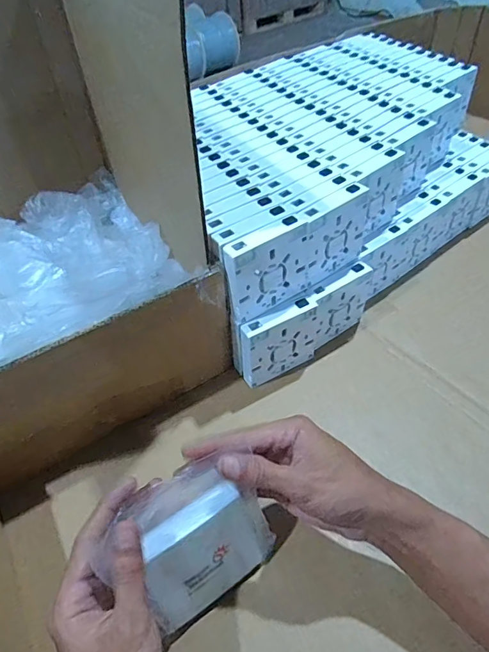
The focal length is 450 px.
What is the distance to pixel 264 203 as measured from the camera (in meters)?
0.451

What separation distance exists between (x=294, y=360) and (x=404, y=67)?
0.487m

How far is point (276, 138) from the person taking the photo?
544 millimetres

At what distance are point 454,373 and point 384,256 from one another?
161 mm

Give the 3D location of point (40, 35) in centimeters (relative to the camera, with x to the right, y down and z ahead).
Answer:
(-21.9, -31.1, 48.4)

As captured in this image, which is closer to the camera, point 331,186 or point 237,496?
point 237,496

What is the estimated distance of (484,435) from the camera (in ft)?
1.493

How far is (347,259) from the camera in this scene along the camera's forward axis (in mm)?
512

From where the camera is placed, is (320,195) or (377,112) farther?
(377,112)

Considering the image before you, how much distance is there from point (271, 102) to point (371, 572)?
56.3cm

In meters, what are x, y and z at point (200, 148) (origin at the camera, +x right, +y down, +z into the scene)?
(-0.052, -0.209, 0.533)

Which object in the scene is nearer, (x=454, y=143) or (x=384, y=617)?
(x=384, y=617)

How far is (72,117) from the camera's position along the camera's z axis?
547mm

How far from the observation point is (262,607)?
0.361 meters

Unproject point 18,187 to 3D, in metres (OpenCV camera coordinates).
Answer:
(-0.279, -0.170, 0.556)

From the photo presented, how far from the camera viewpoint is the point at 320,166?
0.495 meters

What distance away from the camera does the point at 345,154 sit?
51.6 cm

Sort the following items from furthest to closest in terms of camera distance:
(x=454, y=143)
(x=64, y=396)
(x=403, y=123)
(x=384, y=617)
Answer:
(x=454, y=143) → (x=403, y=123) → (x=64, y=396) → (x=384, y=617)

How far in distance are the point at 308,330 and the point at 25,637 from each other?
0.369 metres

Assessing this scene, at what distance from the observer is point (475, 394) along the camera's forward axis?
1.621 feet

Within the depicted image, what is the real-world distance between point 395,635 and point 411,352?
29.5 centimetres

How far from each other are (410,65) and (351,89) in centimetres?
12.3

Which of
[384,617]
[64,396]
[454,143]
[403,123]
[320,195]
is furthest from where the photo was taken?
[454,143]
